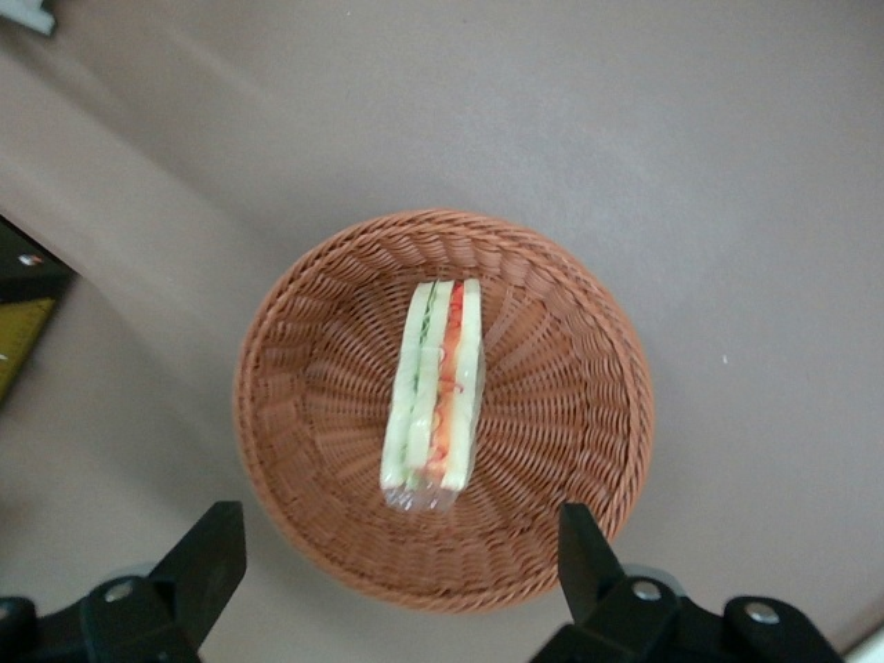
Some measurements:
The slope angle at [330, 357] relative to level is 6°.
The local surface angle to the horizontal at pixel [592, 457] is 61°.
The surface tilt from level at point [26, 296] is 90°.
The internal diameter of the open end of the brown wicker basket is 274 mm.
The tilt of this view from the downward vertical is 13°.
